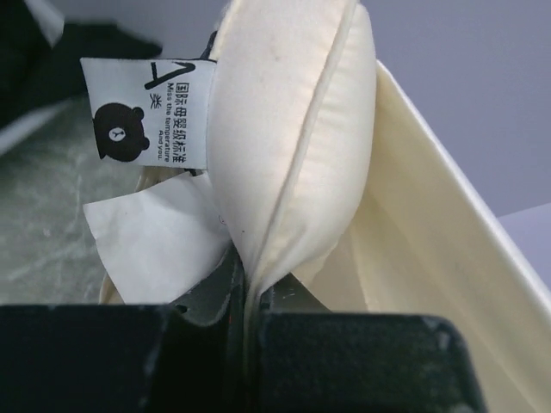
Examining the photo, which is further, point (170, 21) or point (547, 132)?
point (547, 132)

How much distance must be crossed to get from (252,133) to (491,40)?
0.48 meters

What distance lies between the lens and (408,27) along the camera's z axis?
16.91 inches

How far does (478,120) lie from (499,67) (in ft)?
0.33

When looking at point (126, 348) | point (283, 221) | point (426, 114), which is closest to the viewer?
point (126, 348)

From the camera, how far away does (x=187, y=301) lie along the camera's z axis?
0.268 ft

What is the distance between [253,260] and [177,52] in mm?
483

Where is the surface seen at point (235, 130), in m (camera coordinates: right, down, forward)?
(-0.012, -0.025, 0.109)

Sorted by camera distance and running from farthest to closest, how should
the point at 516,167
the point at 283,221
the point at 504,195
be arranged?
the point at 504,195, the point at 516,167, the point at 283,221

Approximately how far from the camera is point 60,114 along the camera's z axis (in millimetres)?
481

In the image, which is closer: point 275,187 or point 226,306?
point 226,306

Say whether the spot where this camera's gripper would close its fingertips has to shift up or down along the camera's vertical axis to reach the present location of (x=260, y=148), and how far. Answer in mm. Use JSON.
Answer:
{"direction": "up", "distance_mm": 36}

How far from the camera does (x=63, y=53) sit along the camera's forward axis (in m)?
0.38

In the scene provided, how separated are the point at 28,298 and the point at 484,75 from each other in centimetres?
66.2

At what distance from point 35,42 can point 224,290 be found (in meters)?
0.43

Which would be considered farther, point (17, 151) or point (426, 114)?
point (426, 114)

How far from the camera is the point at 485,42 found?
435mm

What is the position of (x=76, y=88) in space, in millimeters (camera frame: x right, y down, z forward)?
(-227, -138, 383)

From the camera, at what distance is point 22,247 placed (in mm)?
400

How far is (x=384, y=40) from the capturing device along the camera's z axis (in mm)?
447

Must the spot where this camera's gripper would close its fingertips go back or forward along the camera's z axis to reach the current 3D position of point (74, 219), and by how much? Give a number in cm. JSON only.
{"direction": "forward", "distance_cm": 29.9}

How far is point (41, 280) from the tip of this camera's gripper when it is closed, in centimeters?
37.8

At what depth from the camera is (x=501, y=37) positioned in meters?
0.43

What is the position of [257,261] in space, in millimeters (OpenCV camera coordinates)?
(-5, 17, 105)

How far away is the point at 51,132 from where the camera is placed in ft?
1.52

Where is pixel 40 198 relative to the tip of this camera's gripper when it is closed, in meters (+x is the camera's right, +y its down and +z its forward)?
(-0.295, -0.031, 0.279)

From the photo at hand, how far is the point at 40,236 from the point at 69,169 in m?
0.10
